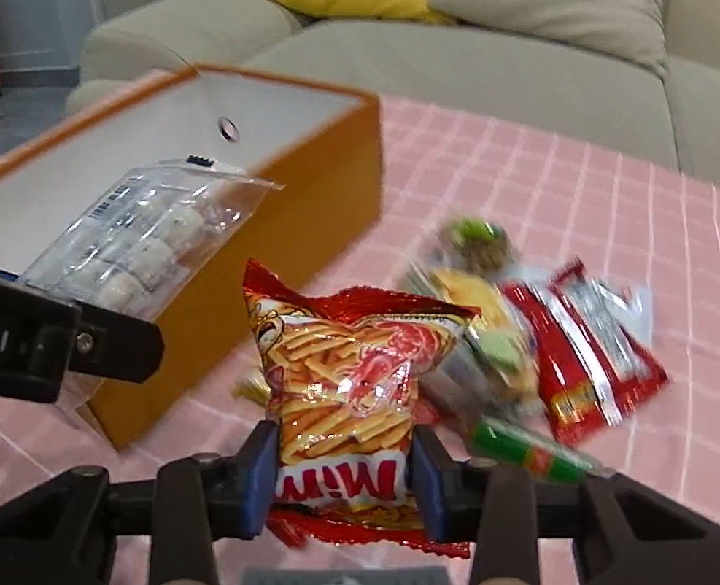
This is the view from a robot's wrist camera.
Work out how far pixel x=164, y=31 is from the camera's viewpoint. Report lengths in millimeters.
Approximately 871 millimeters.
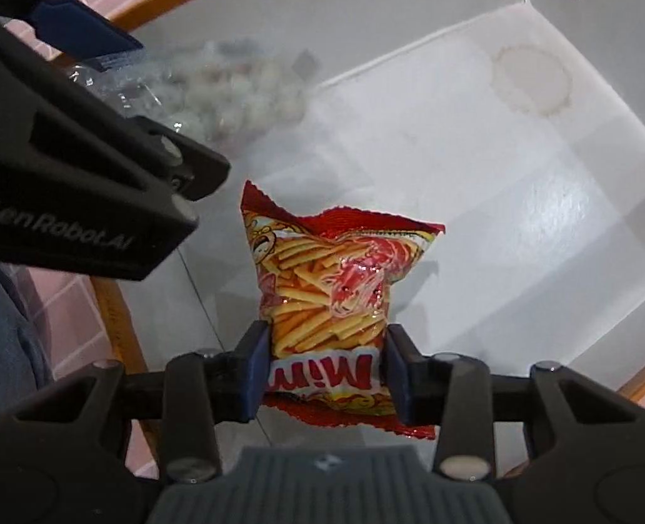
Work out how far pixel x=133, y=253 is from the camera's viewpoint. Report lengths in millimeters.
Approximately 84 millimeters.
